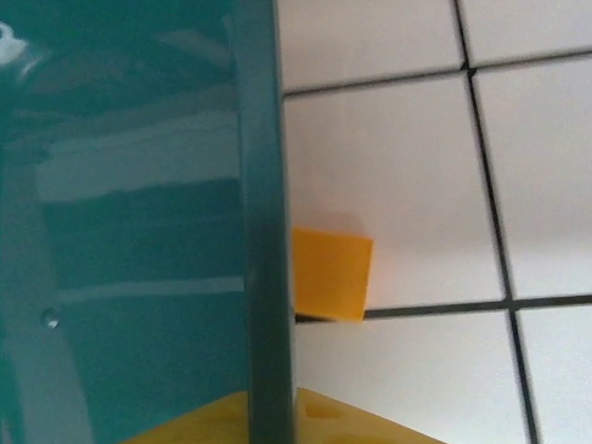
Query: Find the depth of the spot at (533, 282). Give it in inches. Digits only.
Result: 7.3
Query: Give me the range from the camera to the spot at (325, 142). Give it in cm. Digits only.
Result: 21.0
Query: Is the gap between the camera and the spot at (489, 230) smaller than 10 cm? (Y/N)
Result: N
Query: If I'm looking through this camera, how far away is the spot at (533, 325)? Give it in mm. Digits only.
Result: 180
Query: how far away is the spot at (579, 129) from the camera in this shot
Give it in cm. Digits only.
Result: 19.9
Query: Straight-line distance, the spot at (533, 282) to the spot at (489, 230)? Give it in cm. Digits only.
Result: 2.5
